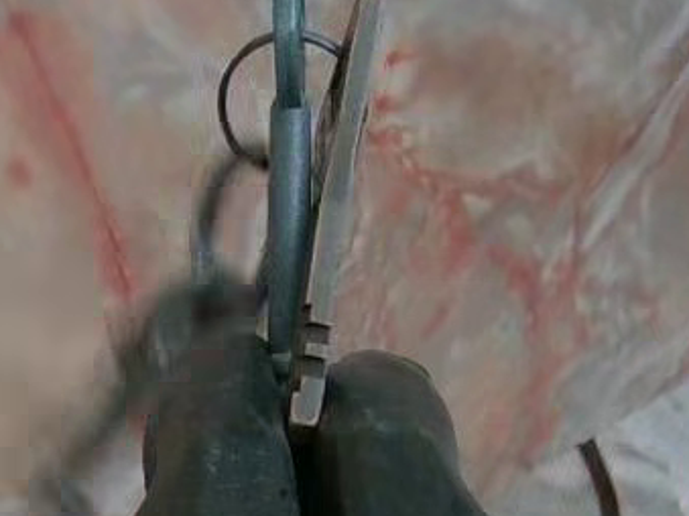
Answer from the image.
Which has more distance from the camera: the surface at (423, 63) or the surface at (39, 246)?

the surface at (423, 63)

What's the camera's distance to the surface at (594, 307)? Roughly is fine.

about 66 cm

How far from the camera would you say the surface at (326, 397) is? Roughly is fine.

about 9 cm

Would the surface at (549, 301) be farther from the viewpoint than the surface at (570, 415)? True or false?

false

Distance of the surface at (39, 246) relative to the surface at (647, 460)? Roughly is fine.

about 93 cm

